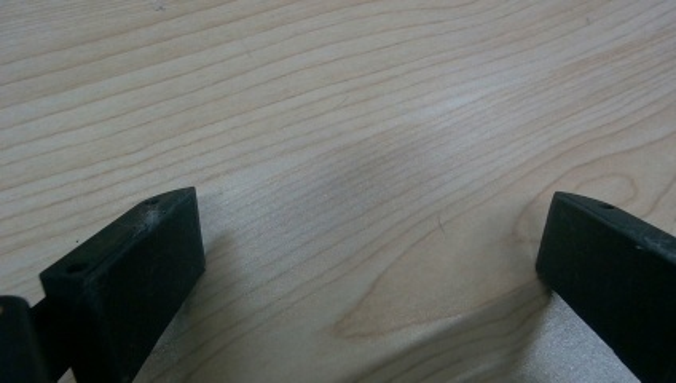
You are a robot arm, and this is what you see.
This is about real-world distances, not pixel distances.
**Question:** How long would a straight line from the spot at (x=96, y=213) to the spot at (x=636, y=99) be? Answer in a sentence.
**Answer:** The 3D distance between the spot at (x=96, y=213) and the spot at (x=636, y=99) comes to 185 mm.

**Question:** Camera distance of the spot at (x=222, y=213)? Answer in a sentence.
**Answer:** Measured from the camera, the spot at (x=222, y=213) is 105 mm away.

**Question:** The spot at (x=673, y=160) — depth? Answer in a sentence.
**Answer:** In camera coordinates, the spot at (x=673, y=160) has a depth of 112 mm.

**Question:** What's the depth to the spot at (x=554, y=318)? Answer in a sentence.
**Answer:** The estimated depth of the spot at (x=554, y=318) from the camera is 92 mm.

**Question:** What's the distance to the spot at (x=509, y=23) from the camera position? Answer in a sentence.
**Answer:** The spot at (x=509, y=23) has a depth from the camera of 139 mm.

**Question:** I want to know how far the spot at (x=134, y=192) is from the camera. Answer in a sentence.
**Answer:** The spot at (x=134, y=192) is at a depth of 107 mm.

